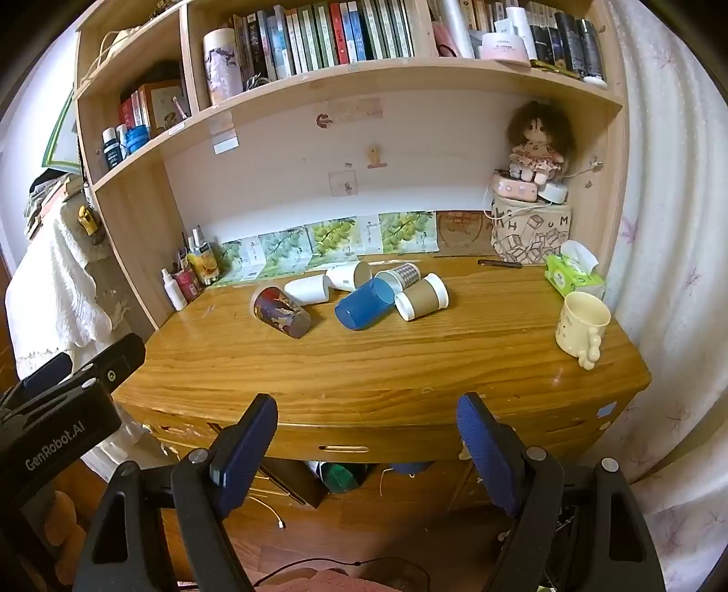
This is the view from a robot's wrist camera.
How long is it, the blue plastic cup near (372, 298) (inches)?
Answer:
4.6 inches
What's the blue plastic cup near (372, 298)'s width (inches)?
Answer:
2.7 inches
Work out whether the cream mug or the frosted white cup near (347, 276) is the more distant one.
Answer:
the frosted white cup
What's the camera depth reading for the blue plastic cup near (372, 298) (inches)?
Answer:
20.9 inches
